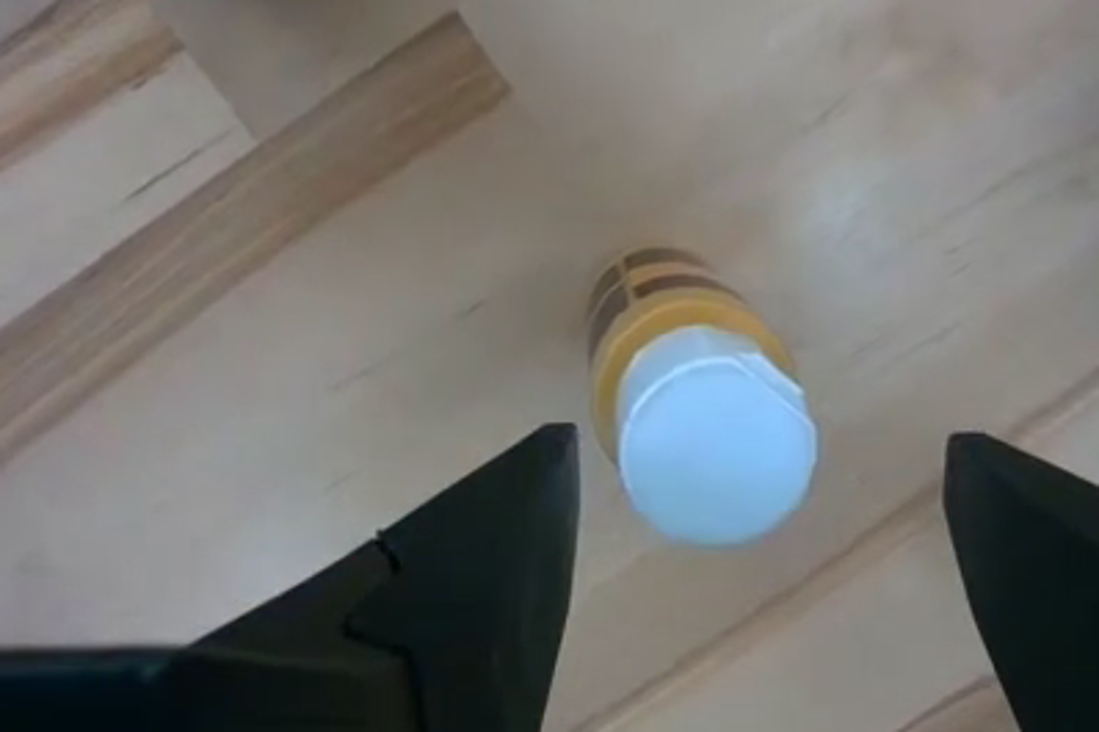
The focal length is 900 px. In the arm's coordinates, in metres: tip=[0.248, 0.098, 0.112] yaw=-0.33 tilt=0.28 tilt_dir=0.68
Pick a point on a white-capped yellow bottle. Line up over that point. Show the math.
White-capped yellow bottle: at (697, 404)
Spot straight below the gripper: (746, 442)
Error right in the image ≈ -0.006 m
Error up in the image ≈ 0.005 m
Image right, in the arm's axes = (cos(yaw), sin(yaw)) = (cos(-0.33), sin(-0.33)) = (0.946, -0.324)
Image up, in the arm's axes = (-sin(yaw), cos(yaw)) = (0.324, 0.946)
Move = error right · image right + error up · image up = -0.006 · (0.946, -0.324) + 0.005 · (0.324, 0.946) = (-0.004, 0.007) m
New position = tip + move = (0.248, 0.098) + (-0.004, 0.007) = (0.244, 0.105) m
Length of the move = √((-0.004)² + 0.007²) = 0.008 m
Already lined up (within 0.02 m)? 0.008 < 0.02, so yes
